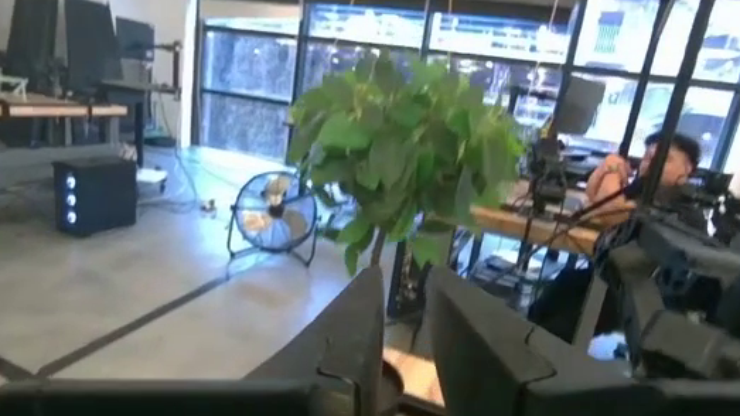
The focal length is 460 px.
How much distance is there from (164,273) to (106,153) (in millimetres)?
1193

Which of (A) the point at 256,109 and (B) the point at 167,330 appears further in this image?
(A) the point at 256,109

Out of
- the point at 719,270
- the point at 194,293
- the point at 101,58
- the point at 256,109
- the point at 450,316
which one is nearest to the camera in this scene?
the point at 450,316

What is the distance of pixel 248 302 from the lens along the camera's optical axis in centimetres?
252.0

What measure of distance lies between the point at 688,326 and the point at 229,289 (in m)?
2.558

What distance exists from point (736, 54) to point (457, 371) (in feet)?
15.494

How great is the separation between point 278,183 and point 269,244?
408 millimetres

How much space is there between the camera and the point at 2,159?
276.7cm

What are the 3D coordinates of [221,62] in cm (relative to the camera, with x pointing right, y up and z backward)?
(-166.0, 162.0, -510.5)

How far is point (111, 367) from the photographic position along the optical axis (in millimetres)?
1852

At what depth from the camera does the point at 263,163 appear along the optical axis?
5.035m

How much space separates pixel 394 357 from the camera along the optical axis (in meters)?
0.698

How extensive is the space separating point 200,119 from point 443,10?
300.9 centimetres

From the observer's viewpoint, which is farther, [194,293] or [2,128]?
[2,128]

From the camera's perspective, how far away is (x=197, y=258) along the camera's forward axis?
295.4 cm

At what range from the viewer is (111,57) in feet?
11.568

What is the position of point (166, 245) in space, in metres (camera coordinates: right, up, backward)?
(-1.373, -0.253, -3.083)

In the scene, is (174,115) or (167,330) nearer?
(167,330)

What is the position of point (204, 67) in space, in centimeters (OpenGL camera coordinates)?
(-188.1, 159.9, -519.1)

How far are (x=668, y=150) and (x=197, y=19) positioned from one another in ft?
16.316

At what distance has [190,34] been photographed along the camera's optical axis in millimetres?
5058

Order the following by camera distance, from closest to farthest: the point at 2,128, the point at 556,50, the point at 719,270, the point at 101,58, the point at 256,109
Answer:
the point at 719,270, the point at 2,128, the point at 101,58, the point at 556,50, the point at 256,109

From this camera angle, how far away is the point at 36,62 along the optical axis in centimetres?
319.5
